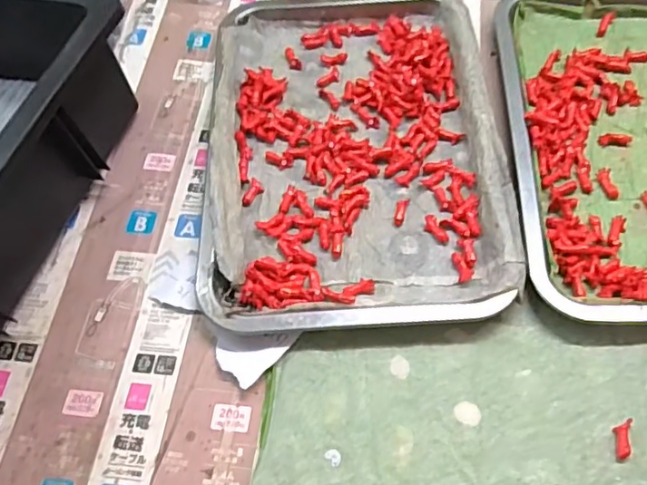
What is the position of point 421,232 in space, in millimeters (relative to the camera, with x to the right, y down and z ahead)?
(69, -7, 400)

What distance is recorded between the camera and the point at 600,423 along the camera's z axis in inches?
12.78

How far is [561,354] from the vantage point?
347mm

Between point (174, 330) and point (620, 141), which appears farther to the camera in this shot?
point (620, 141)

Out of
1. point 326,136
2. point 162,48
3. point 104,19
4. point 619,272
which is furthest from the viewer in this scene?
point 162,48

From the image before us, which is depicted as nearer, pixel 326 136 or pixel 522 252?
pixel 522 252

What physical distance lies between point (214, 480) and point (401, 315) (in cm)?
15.0

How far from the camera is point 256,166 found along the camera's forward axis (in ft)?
1.449

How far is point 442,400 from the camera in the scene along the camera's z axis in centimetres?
33.9

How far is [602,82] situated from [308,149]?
24.0 cm

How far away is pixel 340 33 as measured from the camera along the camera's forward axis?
505 millimetres

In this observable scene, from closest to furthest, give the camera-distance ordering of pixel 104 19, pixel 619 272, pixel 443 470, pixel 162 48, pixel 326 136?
pixel 443 470 → pixel 619 272 → pixel 104 19 → pixel 326 136 → pixel 162 48

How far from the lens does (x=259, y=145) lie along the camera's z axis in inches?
17.75

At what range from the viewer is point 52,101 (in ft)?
1.193

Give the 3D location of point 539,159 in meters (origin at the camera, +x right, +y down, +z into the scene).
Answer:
(0.159, -0.061, 0.414)

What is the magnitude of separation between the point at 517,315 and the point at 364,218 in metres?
0.125

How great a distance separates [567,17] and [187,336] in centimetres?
41.2

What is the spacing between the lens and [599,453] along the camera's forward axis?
31.5 cm

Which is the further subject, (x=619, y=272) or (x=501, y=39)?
(x=501, y=39)

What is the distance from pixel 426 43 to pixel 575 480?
1.148 feet

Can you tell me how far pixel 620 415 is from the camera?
325 mm

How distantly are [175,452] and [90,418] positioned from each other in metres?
0.061

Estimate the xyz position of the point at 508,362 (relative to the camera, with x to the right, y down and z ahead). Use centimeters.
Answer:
(11.7, 7.6, 34.9)
